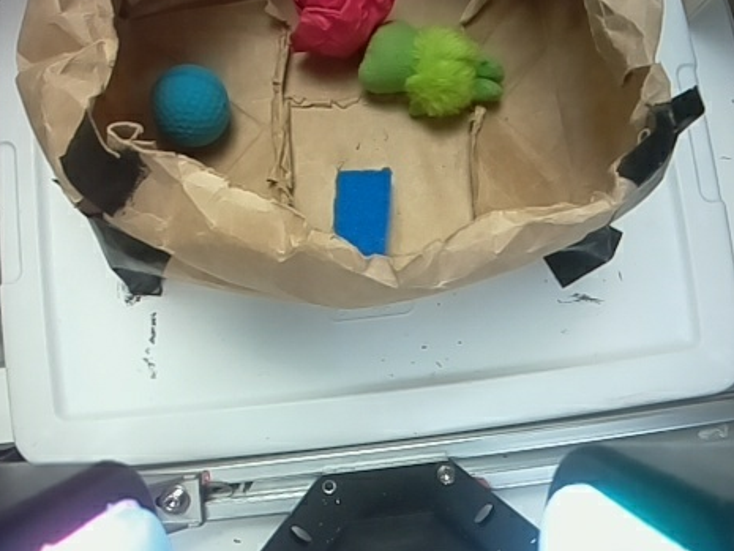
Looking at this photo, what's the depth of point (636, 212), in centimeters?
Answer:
~30.6 cm.
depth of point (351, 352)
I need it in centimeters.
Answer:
~28.6 cm.
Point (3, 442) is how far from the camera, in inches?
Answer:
~10.8 in.
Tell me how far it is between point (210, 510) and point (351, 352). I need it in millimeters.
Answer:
~116 mm.
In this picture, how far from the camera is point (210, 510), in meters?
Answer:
~0.271 m.
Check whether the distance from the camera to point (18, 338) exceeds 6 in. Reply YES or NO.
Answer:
YES.
